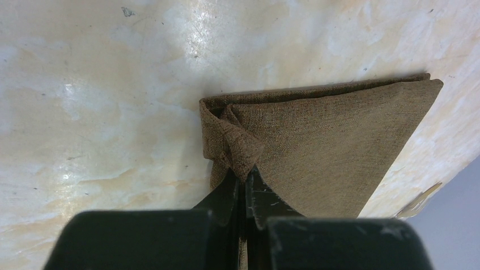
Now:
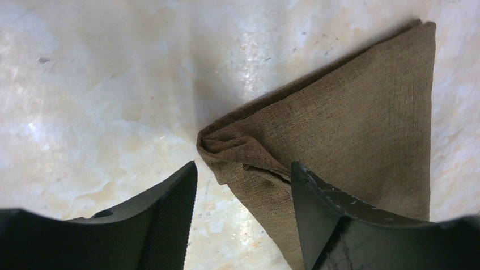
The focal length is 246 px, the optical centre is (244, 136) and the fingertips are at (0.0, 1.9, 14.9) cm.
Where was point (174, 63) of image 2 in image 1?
[259, 62]
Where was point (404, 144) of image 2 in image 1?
[366, 173]
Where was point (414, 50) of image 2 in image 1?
[424, 99]
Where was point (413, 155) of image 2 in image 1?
[367, 184]
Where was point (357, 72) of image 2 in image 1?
[383, 99]
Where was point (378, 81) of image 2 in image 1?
[386, 114]
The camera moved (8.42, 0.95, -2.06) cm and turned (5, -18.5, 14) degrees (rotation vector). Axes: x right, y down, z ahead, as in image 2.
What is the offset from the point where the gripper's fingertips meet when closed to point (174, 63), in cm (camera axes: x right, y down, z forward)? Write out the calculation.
Same point in image 1: (259, 62)
Lens distortion: small
Without the rotation = (259, 62) rotated by (-5, 18.5, -14) degrees = (324, 70)
Disparity in x = 324 - 174 = 150 px
Pixels from centre = 324 - 244 = 80 px
Depth = (focal length * move right - pixels from centre * move ahead) / disparity = (246 * 8.42 - 80 * (-2.06)) / 150 = (2071.32 - (-164.8)) / 150 = 2236.12 / 150 = 14.9 cm
Right of the camera = (x - centre x) * depth / focal length = (174 - 244) * 14.9 / 246 = -4.2 cm
Down from the camera = (y - centre y) * depth / focal length = (63 - 136) * 14.9 / 246 = -4.4 cm
Offset = (right, down, depth) - fingertips = (-4.2, -4.4, 14.9) - (0.0, 1.9, 14.9) = (-4.2, -6.3, 0.0) cm
Is that point where the fingertips would close? no
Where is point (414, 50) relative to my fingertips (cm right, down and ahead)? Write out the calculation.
Same point in image 1: (424, 99)
Lens distortion: small
Without the rotation = (424, 99) rotated by (-5, 18.5, -14) degrees = (564, 42)
Disparity in x = 564 - 414 = 150 px
Pixels from centre = 564 - 244 = 320 px
Depth = (focal length * move right - pixels from centre * move ahead) / disparity = (246 * 8.42 - 320 * (-2.06)) / 150 = (2071.32 - (-659.2)) / 150 = 2730.52 / 150 = 18.2 cm
Right of the camera ≈ 12.8 cm
Down from the camera ≈ -6.5 cm
Offset = (right, down, depth) - fingertips = (12.8, -6.5, 18.2) - (0.0, 1.9, 14.9) = (12.8, -8.4, 3.3) cm
Is that point where the fingertips would close? no
